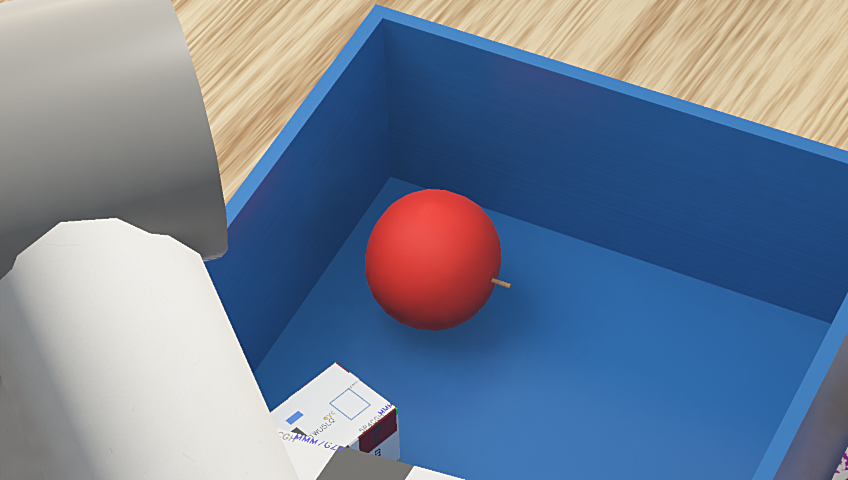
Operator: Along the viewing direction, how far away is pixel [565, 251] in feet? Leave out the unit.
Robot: 4.7
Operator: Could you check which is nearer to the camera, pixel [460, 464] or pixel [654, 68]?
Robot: pixel [460, 464]
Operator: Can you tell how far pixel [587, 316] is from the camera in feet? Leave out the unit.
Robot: 4.6
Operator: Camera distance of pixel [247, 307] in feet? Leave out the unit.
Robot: 4.4
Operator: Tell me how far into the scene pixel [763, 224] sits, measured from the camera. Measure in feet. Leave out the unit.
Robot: 4.4
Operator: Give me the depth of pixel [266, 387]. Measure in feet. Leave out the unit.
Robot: 4.5
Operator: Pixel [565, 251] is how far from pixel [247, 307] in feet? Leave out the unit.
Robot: 0.6
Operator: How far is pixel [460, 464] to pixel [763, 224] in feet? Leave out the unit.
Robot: 0.6
